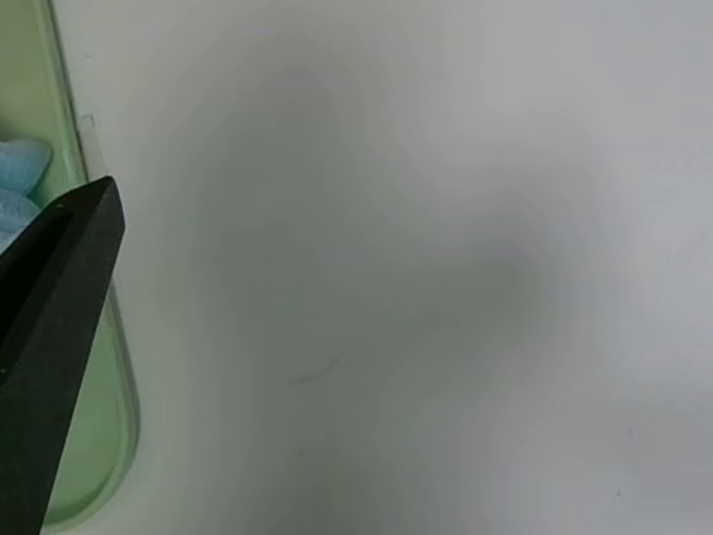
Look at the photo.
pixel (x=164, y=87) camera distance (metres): 0.294
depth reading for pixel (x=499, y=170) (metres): 0.263
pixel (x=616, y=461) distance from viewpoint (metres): 0.247
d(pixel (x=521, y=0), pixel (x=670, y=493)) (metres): 0.160
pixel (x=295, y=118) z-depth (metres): 0.281
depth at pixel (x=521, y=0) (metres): 0.266
